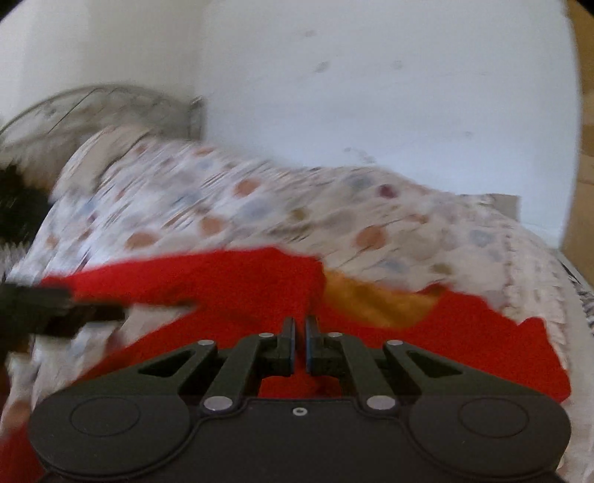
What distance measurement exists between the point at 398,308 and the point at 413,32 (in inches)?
53.48

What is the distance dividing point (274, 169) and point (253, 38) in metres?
1.330

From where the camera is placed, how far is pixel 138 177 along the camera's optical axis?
0.684 metres

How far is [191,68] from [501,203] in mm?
1982

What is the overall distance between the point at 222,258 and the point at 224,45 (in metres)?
1.801

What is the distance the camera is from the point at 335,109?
127.1cm

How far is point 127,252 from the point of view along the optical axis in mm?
437

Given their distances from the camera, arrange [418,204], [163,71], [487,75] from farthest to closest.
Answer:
1. [163,71]
2. [487,75]
3. [418,204]

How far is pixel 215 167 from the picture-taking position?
69.6 cm

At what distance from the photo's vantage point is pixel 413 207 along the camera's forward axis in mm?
520

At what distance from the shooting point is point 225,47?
1415mm

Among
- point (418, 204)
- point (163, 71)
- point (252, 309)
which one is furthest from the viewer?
point (163, 71)

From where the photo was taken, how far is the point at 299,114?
1371mm

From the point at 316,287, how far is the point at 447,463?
28.6 centimetres

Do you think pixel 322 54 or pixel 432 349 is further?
pixel 322 54

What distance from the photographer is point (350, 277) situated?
37.3 cm

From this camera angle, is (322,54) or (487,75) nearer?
(487,75)

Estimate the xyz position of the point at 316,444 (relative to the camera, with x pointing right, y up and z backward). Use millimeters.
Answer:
(3, -35, -43)

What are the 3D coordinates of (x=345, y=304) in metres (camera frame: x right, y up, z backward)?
(0.051, -0.053, -0.306)

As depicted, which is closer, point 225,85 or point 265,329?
point 265,329

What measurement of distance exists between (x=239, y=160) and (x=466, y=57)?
3.750ft

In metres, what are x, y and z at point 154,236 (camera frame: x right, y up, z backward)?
(-0.281, 0.039, -0.481)

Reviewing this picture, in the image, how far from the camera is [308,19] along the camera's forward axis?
3.666 ft
